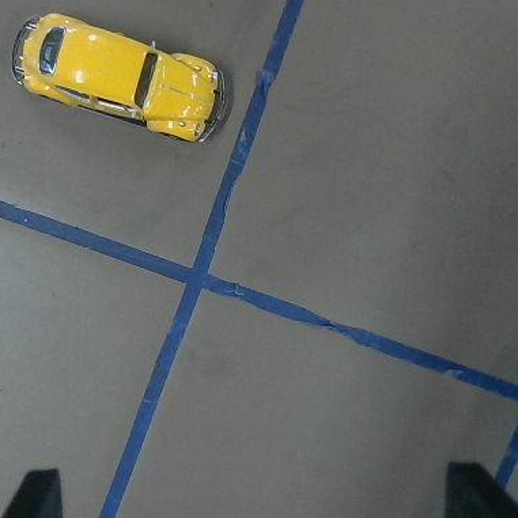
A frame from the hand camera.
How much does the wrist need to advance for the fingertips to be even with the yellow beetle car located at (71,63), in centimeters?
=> 20.9 centimeters
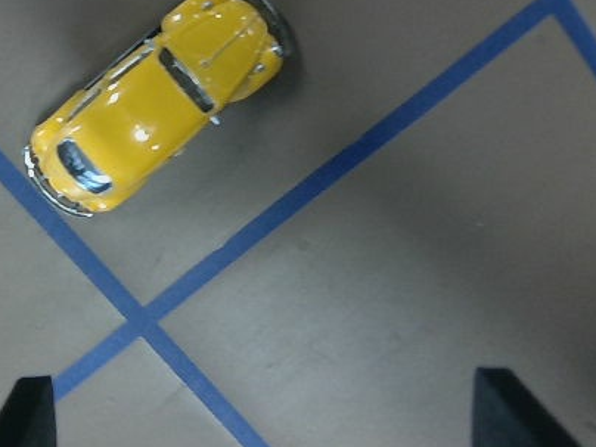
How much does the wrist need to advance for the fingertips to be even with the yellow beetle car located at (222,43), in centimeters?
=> 12.3 centimeters
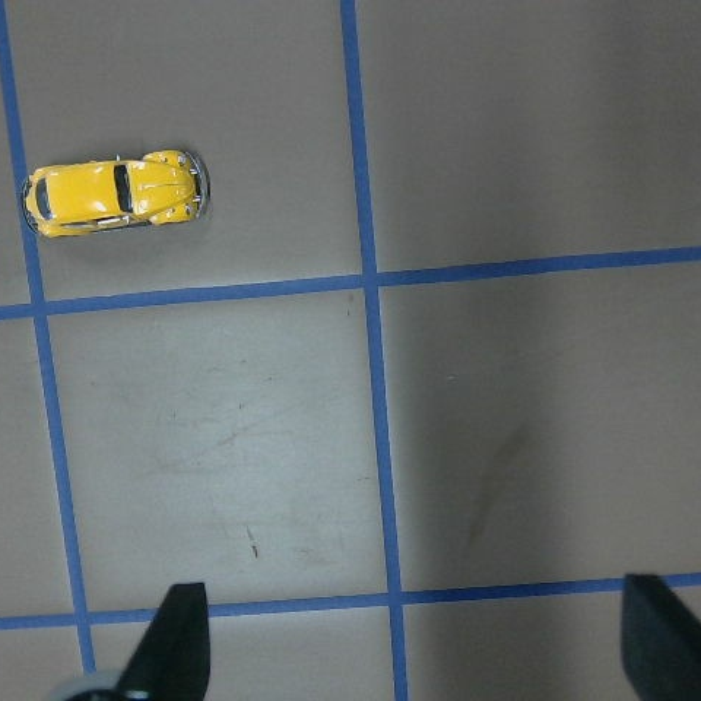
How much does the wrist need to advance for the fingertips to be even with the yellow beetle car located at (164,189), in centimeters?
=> 30.4 centimeters
